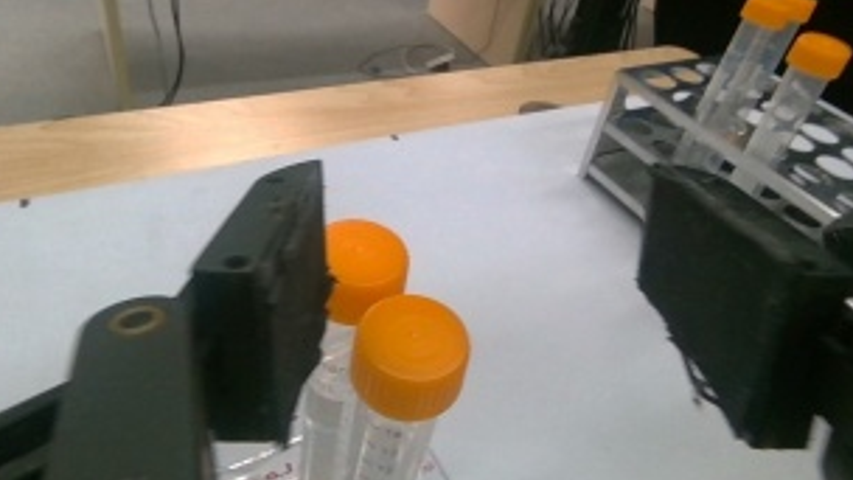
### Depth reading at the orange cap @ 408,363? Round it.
Estimated at 10 centimetres.

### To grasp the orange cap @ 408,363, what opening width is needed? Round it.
It measures about 2 centimetres.

